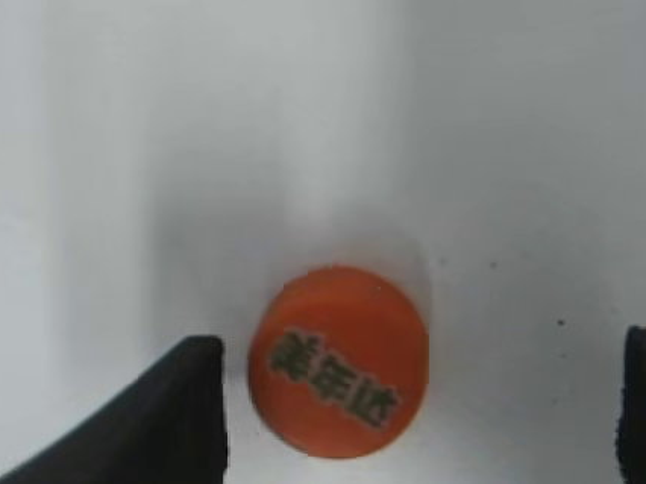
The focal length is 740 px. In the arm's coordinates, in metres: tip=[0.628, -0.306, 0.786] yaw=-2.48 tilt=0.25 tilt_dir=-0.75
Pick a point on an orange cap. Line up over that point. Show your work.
Orange cap: at (340, 361)
Spot straight below the gripper: (425, 391)
Error right in the picture ≈ -0.012 m
Error up in the picture ≈ 0.011 m
Picture right, in the arm's axes = (cos(yaw), sin(yaw)) = (cos(-2.48), sin(-2.48)) = (-0.789, -0.614)
Picture up, in the arm's axes = (-sin(yaw), cos(yaw)) = (0.614, -0.789)
Move = error right × picture right + error up × picture up = -0.012 × (-0.789, -0.614) + 0.011 × (0.614, -0.789) = (0.016, -0.001) m
Target = tip + move = (0.628, -0.306) + (0.016, -0.001) = (0.644, -0.307) m
Length of the move = √(0.016² + (-0.001)²) = 0.016 m
Lined up to begin with (within 0.02 m)? 0.016 < 0.02, so yes
